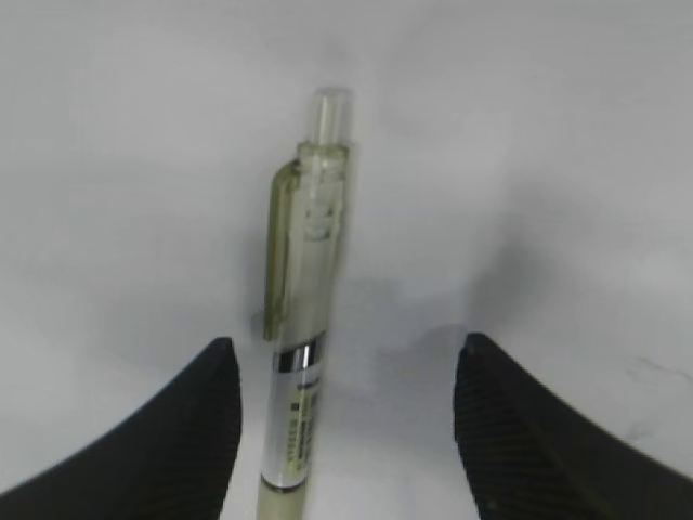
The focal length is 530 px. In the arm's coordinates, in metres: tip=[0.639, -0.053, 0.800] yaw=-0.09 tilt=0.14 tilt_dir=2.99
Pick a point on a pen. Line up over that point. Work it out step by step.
Pen: at (304, 326)
Spot straight below the gripper: (347, 331)
Gap right in the image: about -0.009 m
Gap up in the image: about 0.005 m
Image right, in the arm's axes = (cos(yaw), sin(yaw)) = (cos(-0.09), sin(-0.09)) = (0.996, -0.090)
Image up, in the arm's axes = (-sin(yaw), cos(yaw)) = (0.090, 0.996)
Move = gap right * image right + gap up * image up = -0.009 * (0.996, -0.090) + 0.005 * (0.090, 0.996) = (-0.009, 0.006) m
New position = tip + move = (0.639, -0.053) + (-0.009, 0.006) = (0.630, -0.047) m
Distance to move = sqrt((-0.009)^2 + 0.006^2) = 0.011 m
Already lined up (within 0.02 m)? 0.011 < 0.02, so yes
